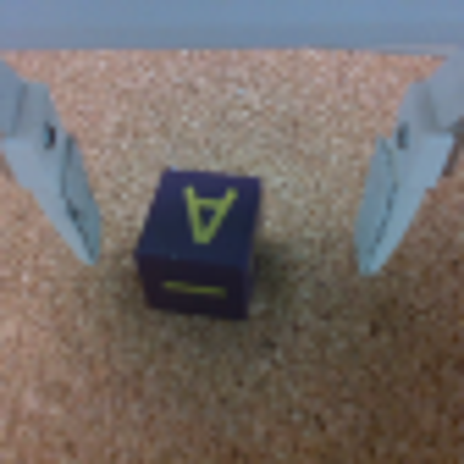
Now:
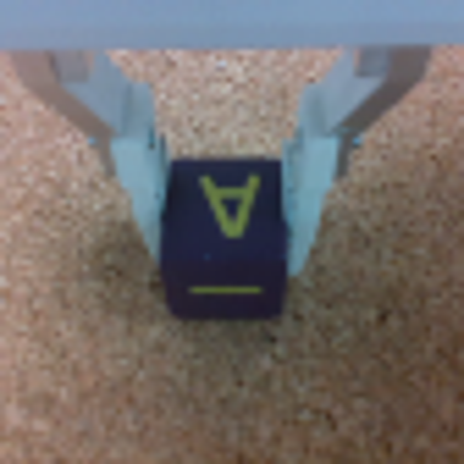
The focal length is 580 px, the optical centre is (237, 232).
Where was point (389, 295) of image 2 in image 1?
[381, 312]
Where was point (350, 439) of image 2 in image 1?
[338, 441]
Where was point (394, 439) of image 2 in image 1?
[378, 443]
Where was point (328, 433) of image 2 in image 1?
[317, 434]
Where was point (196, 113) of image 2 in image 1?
[213, 135]
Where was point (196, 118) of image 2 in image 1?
[212, 140]
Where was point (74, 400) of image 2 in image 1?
[87, 389]
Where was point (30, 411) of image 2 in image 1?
[46, 397]
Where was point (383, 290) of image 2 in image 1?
[377, 307]
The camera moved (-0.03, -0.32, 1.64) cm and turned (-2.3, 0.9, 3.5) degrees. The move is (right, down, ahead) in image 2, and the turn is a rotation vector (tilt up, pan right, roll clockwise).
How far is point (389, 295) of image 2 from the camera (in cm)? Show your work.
Same point in image 1: (381, 312)
Lens distortion: small
With the camera's turn undone = (381, 312) rotated by (2.3, -0.9, -3.5) degrees = (375, 280)
Shift in y = 280 - 295 = -15 px
Pixels from centre = 280 - 232 = 48 px
Depth = (focal length * move down - pixels from centre * move ahead) / shift = (580 * (-0.32) - 48 * 1.64) / (-15) = (-185.6 - 78.72) / (-15) = -264.32 / (-15) = 17.6 cm
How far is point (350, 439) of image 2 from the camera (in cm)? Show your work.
Same point in image 1: (338, 441)
Lens distortion: small
With the camera's turn undone = (338, 441) rotated by (2.3, -0.9, -3.5) degrees = (339, 408)
Shift in y = 408 - 439 = -31 px
Pixels from centre = 408 - 232 = 176 px
Depth = (focal length * move down - pixels from centre * move ahead) / shift = (580 * (-0.32) - 176 * 1.64) / (-31) = (-185.6 - 288.64) / (-31) = -474.24 / (-31) = 15.3 cm
